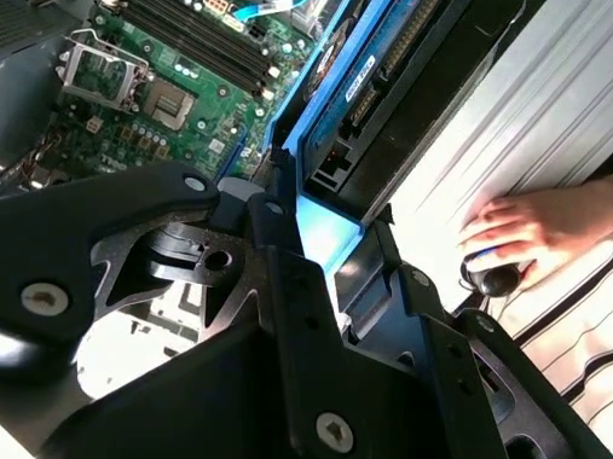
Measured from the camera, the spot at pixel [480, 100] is 469 mm away.
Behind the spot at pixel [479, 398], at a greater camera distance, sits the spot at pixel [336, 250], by 63 mm.
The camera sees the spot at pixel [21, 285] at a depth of 64 mm.
